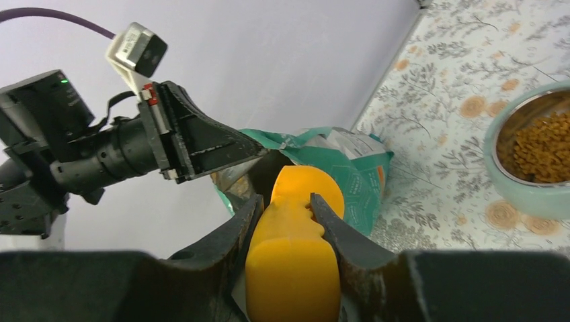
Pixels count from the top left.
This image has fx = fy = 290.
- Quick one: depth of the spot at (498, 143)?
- 36.6 centimeters
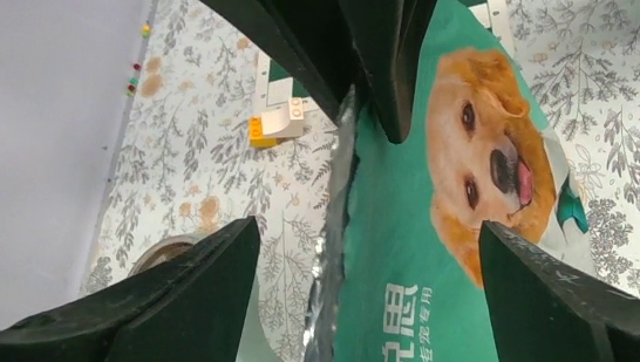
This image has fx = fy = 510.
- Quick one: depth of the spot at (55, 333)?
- 7.0 centimeters
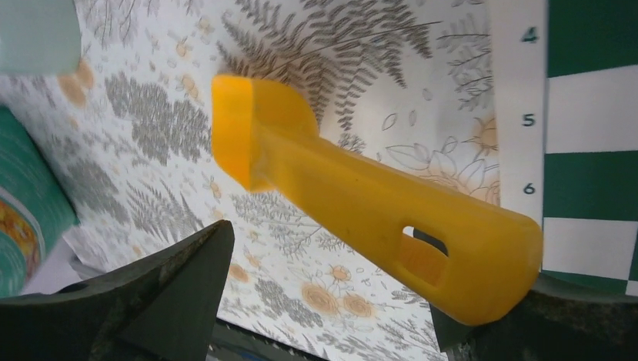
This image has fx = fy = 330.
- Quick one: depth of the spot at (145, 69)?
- 26.7 centimeters
